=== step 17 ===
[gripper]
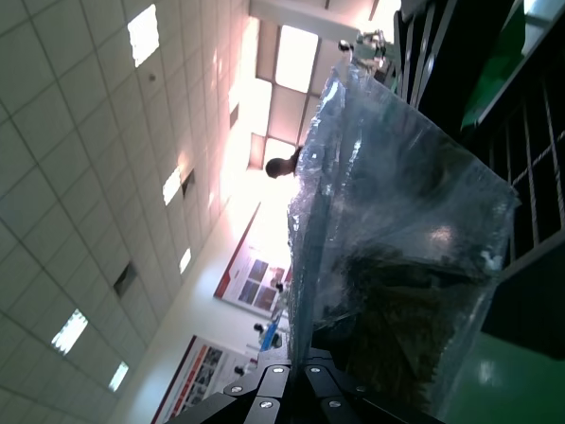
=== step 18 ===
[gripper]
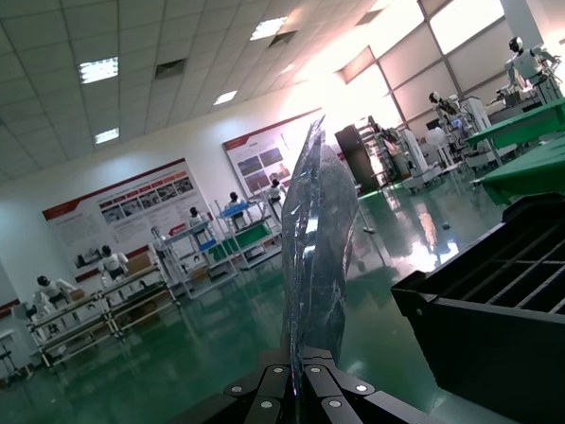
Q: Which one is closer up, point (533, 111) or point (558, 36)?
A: point (533, 111)
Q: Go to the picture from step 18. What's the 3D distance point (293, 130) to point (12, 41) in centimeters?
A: 614
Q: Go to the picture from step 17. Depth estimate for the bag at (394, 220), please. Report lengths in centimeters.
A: 19
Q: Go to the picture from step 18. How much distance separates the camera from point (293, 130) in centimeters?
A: 914
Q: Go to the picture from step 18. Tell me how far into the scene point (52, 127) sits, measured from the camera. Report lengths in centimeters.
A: 601
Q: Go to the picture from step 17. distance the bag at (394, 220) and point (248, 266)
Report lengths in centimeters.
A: 688
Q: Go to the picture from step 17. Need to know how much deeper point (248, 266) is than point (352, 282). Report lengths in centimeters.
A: 678
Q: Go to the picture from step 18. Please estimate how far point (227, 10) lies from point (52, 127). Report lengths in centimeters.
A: 347
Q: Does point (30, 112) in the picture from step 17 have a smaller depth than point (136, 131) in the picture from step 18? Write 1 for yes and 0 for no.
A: 1
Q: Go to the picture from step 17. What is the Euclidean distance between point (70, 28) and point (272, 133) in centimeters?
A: 499
